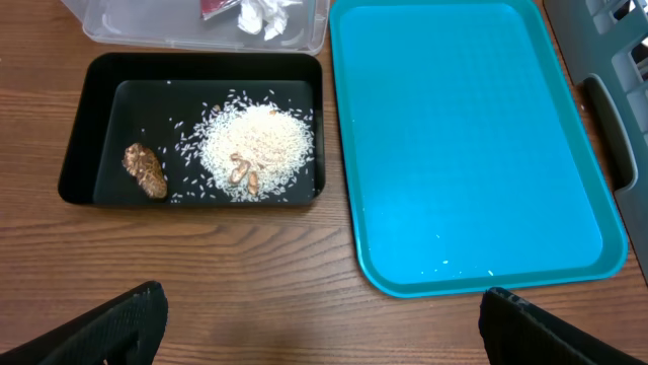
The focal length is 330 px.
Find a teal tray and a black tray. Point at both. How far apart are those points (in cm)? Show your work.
Teal tray: pixel (484, 209), depth ≈ 38.3 cm
Black tray: pixel (145, 87), depth ≈ 41.0 cm
Gap across the image ≈ 43.9 cm
Depth gap = 41.0 - 38.3 = 2.7 cm
Straight-line distance = sqrt(gap across the image^2 + depth gap^2) = sqrt(43.9^2 + 2.7^2) = 44.0 cm
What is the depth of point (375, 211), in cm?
37.6
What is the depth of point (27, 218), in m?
0.35
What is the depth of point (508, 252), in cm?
36.7
